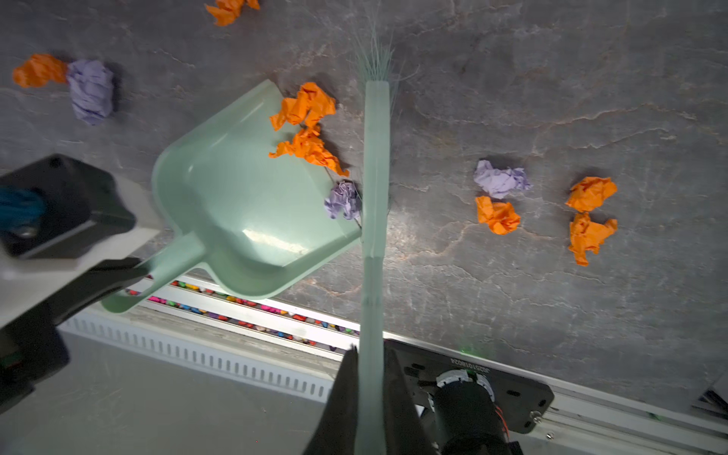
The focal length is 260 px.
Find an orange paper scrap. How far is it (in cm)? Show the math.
Pixel: (496, 214)
Endpoints: (492, 231), (499, 202)
Size in the image = √((499 − 492)² + (231 − 202)²) = 30 px
Physical size ≈ 2.5 cm
Depth = focal length × physical size ÷ size in the image = 260 × 2.5 ÷ 30 = 21.7 cm
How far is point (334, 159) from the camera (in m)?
0.22
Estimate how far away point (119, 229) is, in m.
0.11
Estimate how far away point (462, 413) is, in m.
0.24
